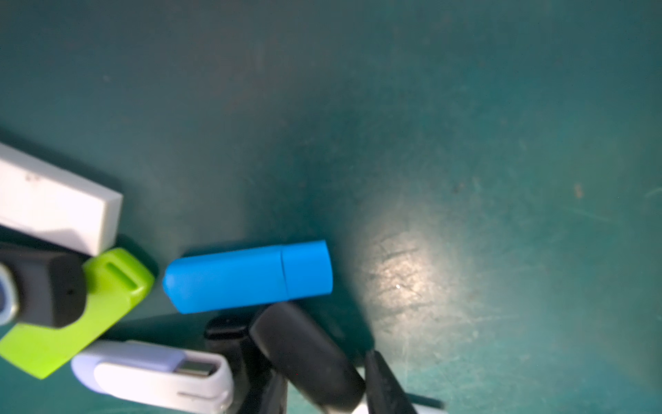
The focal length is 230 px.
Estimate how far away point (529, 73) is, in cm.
6.2
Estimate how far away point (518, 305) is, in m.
0.090
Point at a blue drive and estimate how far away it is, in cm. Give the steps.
Location: (274, 273)
Opposite edges: (164, 288), (331, 266)
Size in the image = √((331 - 164)² + (288 - 266)²) = 168 px
Actual size ≈ 5.4 cm
Distance = focal length × actual size / size in the image = 230 × 5.4 / 168 = 7.4 cm
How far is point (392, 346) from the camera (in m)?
0.095
